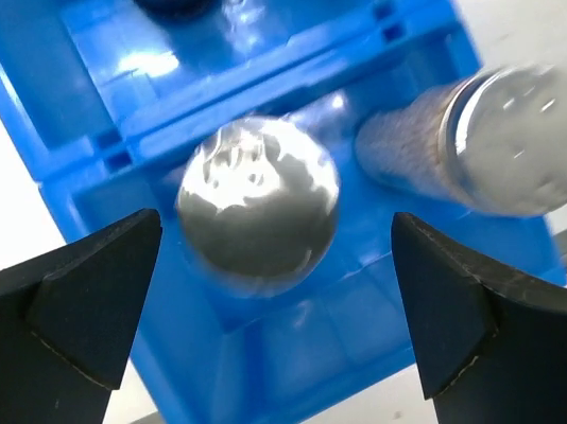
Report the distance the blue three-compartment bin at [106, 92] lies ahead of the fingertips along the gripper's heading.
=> 13.9 cm along the approach axis.
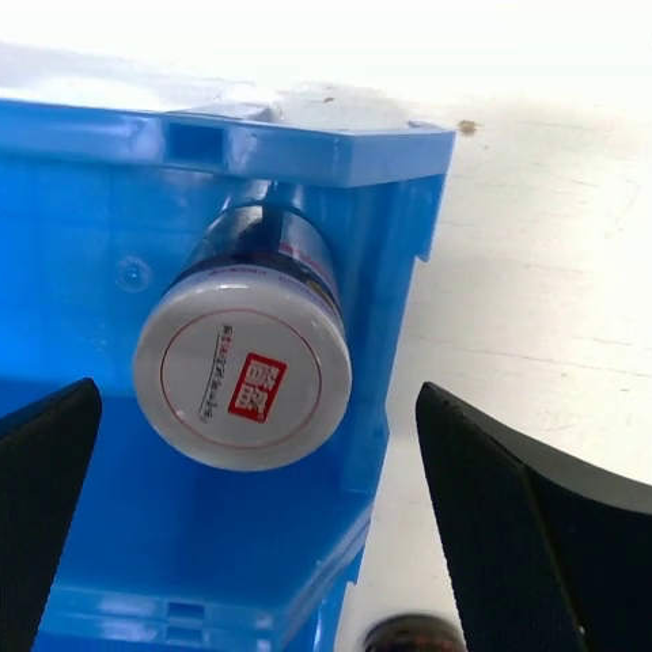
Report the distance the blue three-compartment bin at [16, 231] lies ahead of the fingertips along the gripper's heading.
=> 9.8 cm along the approach axis.
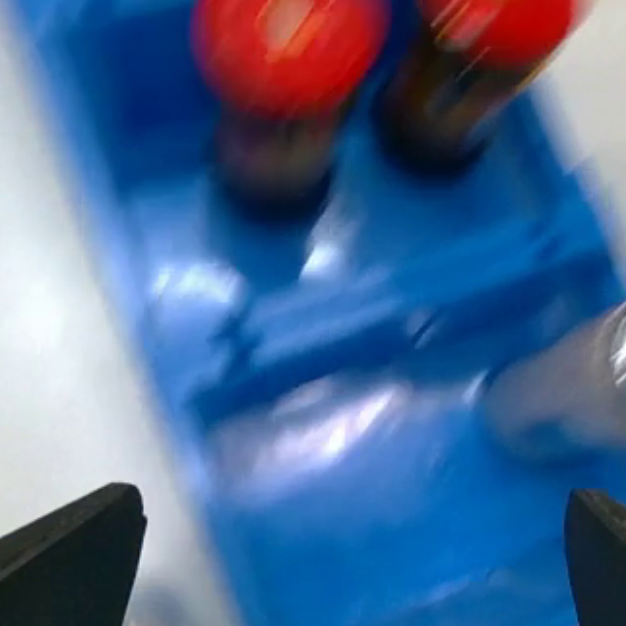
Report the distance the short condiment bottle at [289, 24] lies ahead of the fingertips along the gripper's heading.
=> 20.3 cm along the approach axis.
